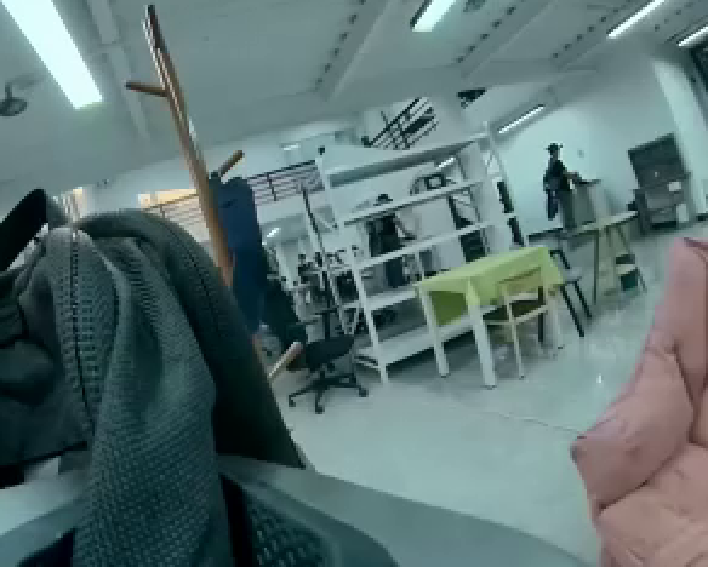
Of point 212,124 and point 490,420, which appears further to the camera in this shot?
point 212,124

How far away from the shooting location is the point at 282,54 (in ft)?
9.281

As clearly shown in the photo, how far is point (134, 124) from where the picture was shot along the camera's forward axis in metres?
2.734

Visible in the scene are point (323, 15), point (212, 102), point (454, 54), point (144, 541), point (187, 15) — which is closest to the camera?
point (144, 541)

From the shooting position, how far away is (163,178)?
501.8cm

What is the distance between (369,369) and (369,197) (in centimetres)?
167.9

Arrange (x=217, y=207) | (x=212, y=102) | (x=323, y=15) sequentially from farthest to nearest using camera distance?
1. (x=212, y=102)
2. (x=323, y=15)
3. (x=217, y=207)

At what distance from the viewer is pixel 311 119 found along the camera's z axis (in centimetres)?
381.6

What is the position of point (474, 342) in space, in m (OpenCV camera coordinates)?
(1.088, 0.519, 3.510)

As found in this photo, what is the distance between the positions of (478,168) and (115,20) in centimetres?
382.1

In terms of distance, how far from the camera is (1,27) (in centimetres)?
106.0

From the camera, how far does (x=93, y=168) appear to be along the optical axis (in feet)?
9.444

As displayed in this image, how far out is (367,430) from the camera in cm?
241.0

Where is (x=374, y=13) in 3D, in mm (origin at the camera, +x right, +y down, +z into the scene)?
(316, -2025, 2579)

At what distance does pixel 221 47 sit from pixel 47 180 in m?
2.232

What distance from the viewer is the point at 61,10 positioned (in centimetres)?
102.2

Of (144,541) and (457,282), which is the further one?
(457,282)

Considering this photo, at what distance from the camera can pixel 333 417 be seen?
8.814 feet

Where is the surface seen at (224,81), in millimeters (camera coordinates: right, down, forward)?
(-996, -1791, 2828)

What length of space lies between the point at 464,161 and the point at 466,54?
125.6cm

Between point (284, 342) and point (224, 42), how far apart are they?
240.1 cm

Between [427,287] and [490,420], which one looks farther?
[427,287]

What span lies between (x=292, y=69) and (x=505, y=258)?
237.7 centimetres
